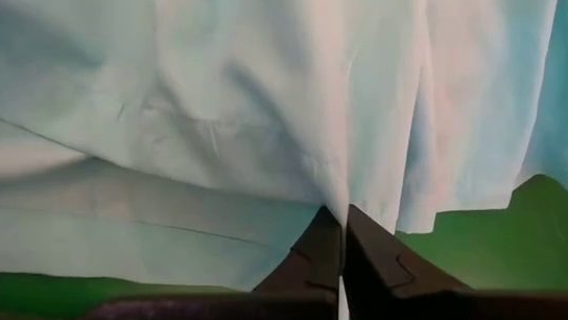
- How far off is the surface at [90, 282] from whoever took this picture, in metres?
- I'd say 0.141 m.
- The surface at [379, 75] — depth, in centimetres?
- Roughly 14.5 cm.
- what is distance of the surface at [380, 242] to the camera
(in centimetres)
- Approximately 7.6 cm.
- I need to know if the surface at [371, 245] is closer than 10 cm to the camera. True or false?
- true
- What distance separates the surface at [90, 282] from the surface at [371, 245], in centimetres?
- That's roughly 12.3 cm.
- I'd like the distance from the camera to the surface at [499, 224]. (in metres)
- That's 0.252 m.
